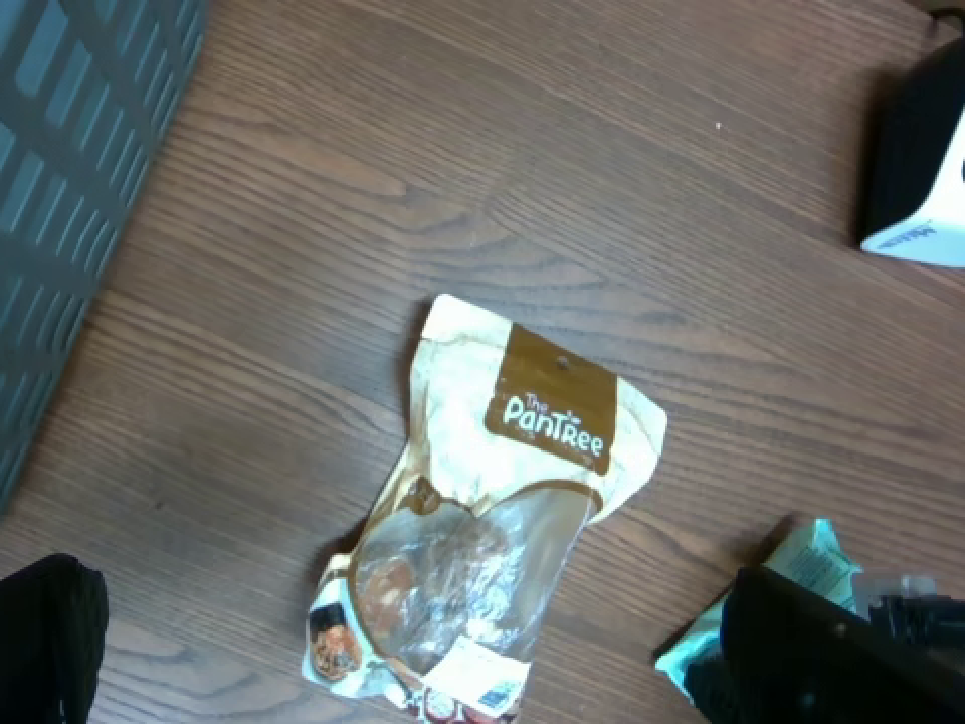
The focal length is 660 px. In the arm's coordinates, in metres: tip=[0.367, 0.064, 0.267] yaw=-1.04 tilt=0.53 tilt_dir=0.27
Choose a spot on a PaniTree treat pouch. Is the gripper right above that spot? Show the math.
PaniTree treat pouch: at (537, 433)
Where the gripper would land: (334, 448)
Error right in the picture: about 0.100 m
Error up in the picture: about 0.011 m
Picture right, in the arm's axes = (cos(yaw), sin(yaw)) = (cos(-1.04), sin(-1.04)) = (0.506, -0.862)
Picture up, in the arm's axes = (-sin(yaw), cos(yaw)) = (0.862, 0.506)
Move = error right * picture right + error up * picture up = 0.100 * (0.506, -0.862) + 0.011 * (0.862, 0.506) = (0.060, -0.081) m
New position = tip + move = (0.367, 0.064) + (0.060, -0.081) = (0.427, -0.017) m
Distance to move = sqrt(0.060^2 + (-0.081)^2) = 0.101 m
Lined up (within 0.02 m)? 0.101 >= 0.02, so no
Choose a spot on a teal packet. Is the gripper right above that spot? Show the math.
Teal packet: at (811, 560)
Where the gripper would land: (334, 448)
Error right in the picture: about 0.272 m
Error up in the picture: about -0.064 m
Picture right, in the arm's axes = (cos(yaw), sin(yaw)) = (cos(-1.04), sin(-1.04)) = (0.506, -0.862)
Picture up, in the arm's axes = (-sin(yaw), cos(yaw)) = (0.862, 0.506)
Move = error right * picture right + error up * picture up = 0.272 * (0.506, -0.862) + (-0.064) * (0.862, 0.506) = (0.082, -0.267) m
New position = tip + move = (0.367, 0.064) + (0.082, -0.267) = (0.449, -0.203) m
Distance to move = sqrt(0.082^2 + (-0.267)^2) = 0.279 m
Lined up (within 0.02 m)? 0.279 >= 0.02, so no
